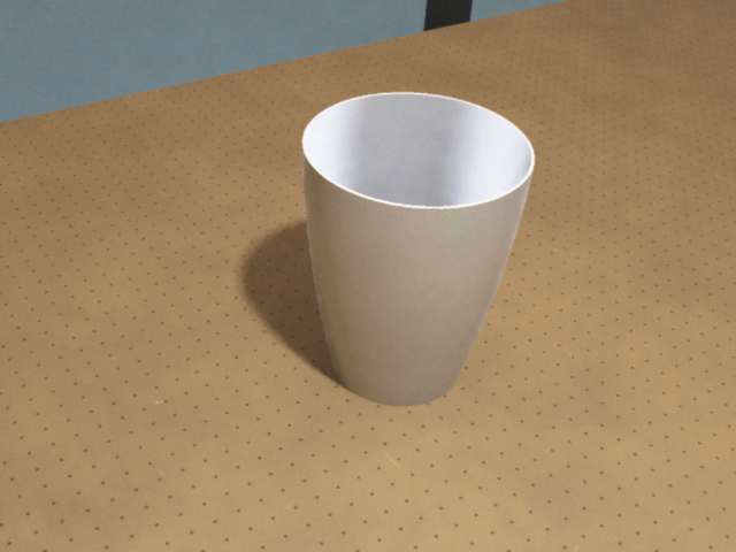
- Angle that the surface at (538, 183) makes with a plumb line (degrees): 90
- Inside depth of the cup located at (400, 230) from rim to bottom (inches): 4.8
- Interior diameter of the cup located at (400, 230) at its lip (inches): 3.8
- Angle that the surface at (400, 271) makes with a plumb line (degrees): 5
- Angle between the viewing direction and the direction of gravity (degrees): 53
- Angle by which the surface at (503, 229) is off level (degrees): 86
